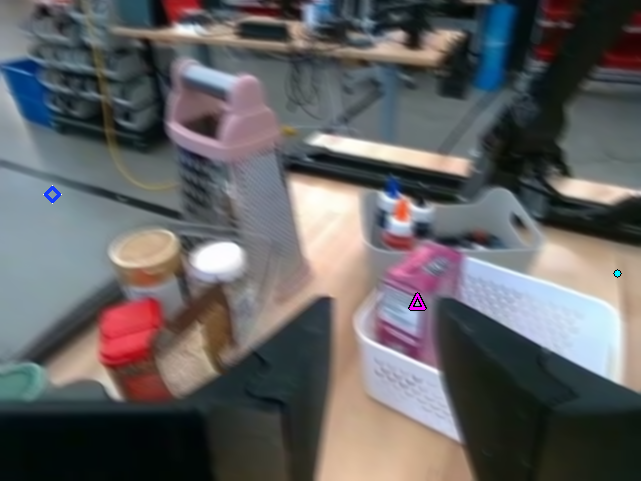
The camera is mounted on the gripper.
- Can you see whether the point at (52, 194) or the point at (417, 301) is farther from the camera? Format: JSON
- {"answer": "point at (52, 194)"}
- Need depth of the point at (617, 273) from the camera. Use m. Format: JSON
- {"answer_m": 0.52}
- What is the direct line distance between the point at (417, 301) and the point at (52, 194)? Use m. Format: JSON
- {"answer_m": 2.73}
